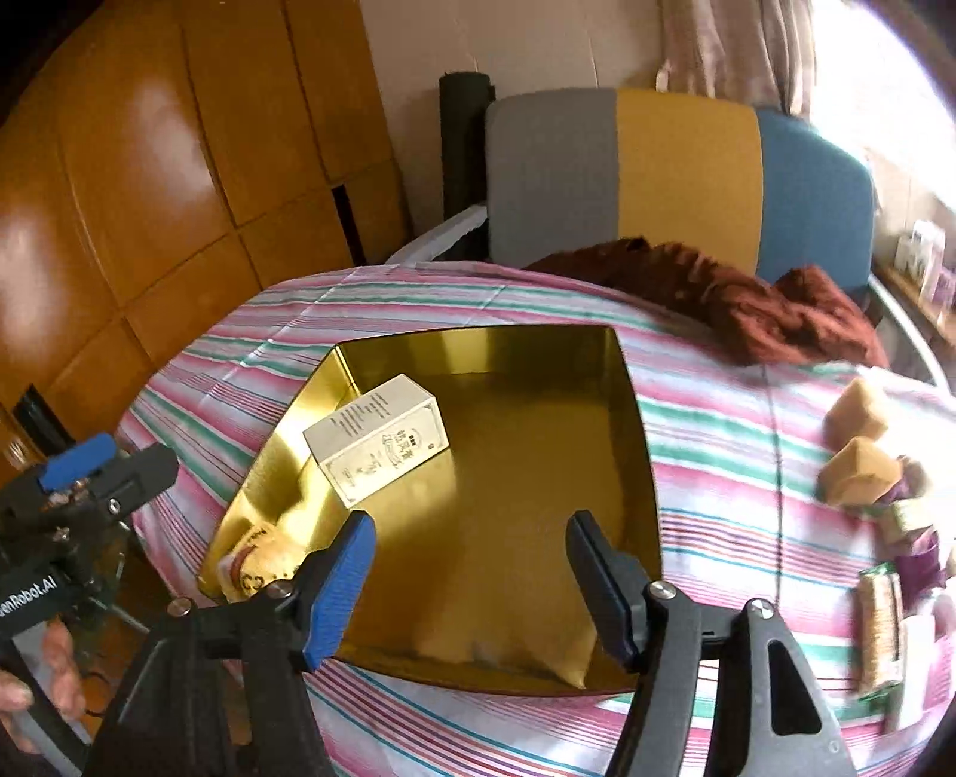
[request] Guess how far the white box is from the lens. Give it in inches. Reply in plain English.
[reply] I'd estimate 10.1 inches.
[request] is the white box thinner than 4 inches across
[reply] Yes.
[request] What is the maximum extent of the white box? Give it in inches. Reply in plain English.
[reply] 3.8 inches or so.
